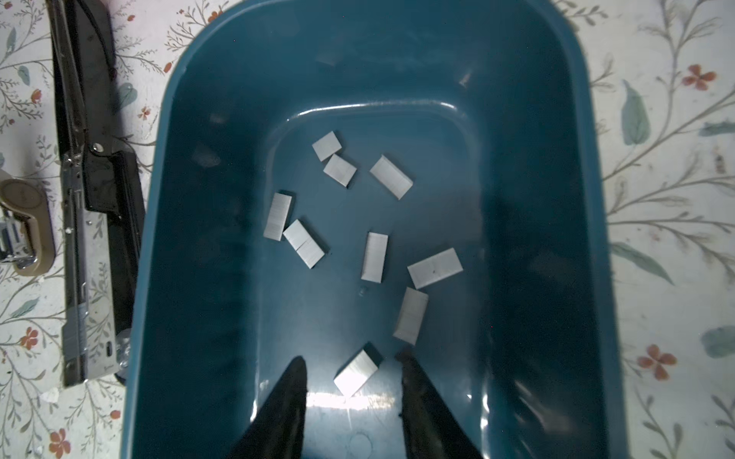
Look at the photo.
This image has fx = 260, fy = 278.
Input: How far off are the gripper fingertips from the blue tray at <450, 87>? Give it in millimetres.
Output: 144 millimetres.
